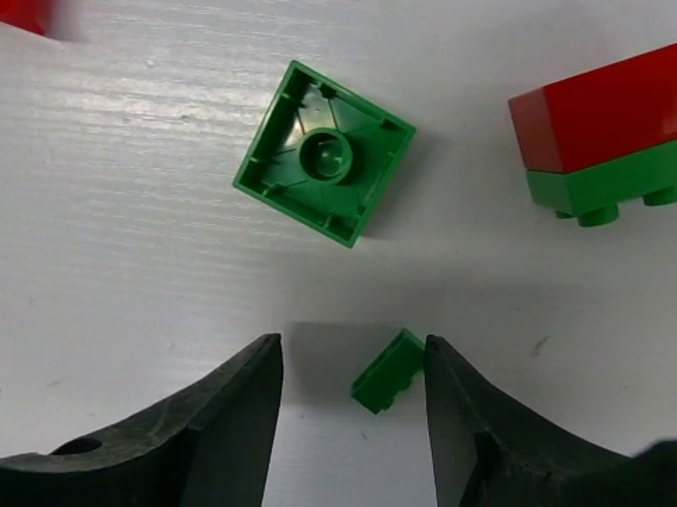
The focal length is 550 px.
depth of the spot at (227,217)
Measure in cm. About 15.4 cm.
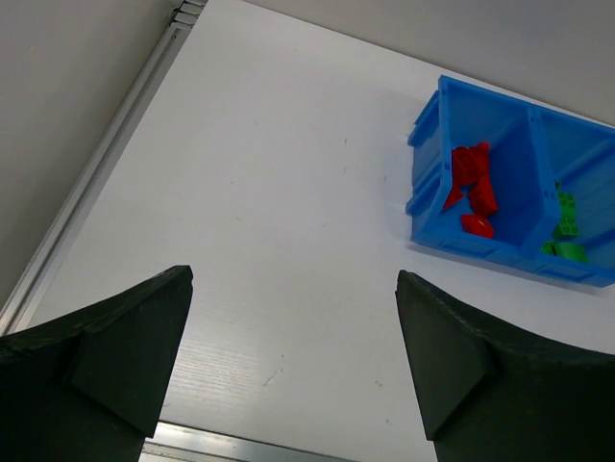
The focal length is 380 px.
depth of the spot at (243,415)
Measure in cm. About 39.8 cm.
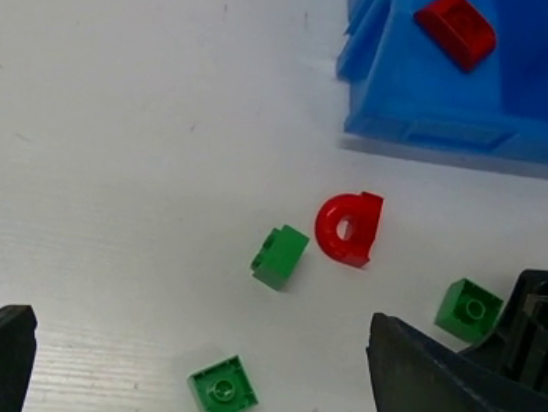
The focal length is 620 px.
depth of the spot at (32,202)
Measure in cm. About 39.1 cm.
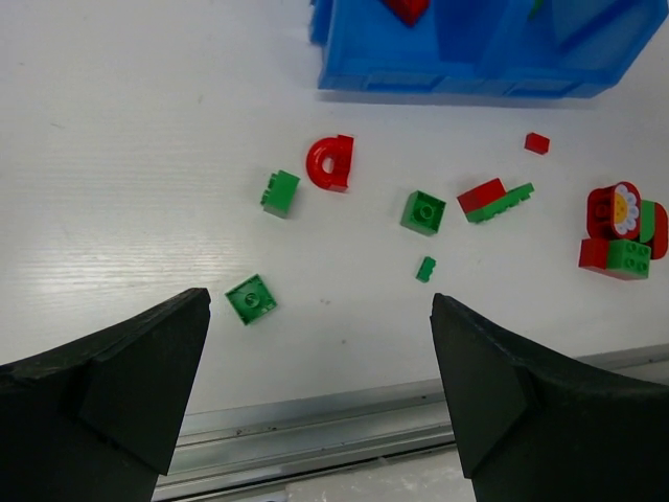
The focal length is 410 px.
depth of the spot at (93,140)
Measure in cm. About 33.7 cm.
